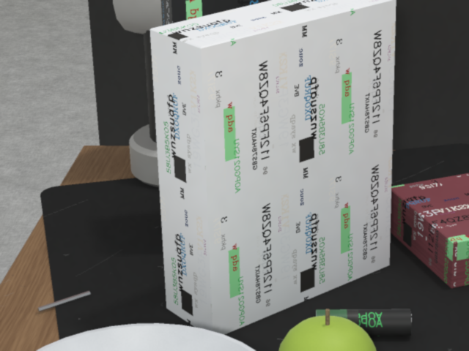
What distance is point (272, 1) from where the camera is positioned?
0.837m

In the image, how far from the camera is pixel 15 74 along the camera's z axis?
11.214 feet

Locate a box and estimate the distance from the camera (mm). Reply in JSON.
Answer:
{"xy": [272, 154], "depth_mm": 808}

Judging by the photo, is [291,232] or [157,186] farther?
[157,186]

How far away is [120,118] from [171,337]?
21.25 inches

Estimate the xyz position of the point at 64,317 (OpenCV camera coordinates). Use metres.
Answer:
(-0.122, 0.102, 0.861)

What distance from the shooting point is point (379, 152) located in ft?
2.863

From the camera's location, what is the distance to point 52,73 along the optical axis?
11.202 ft

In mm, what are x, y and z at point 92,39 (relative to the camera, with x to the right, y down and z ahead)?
(-147, -142, 1242)

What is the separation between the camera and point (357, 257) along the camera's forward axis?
2.929ft

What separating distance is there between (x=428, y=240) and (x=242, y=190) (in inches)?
7.13

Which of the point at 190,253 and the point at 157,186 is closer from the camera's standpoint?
the point at 190,253

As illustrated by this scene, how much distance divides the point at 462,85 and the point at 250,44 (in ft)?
1.649

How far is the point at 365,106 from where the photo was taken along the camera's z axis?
849 millimetres

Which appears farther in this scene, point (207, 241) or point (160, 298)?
point (160, 298)

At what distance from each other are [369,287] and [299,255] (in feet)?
0.228

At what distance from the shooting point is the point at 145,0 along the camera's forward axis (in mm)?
1012

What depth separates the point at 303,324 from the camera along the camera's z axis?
2.411 feet
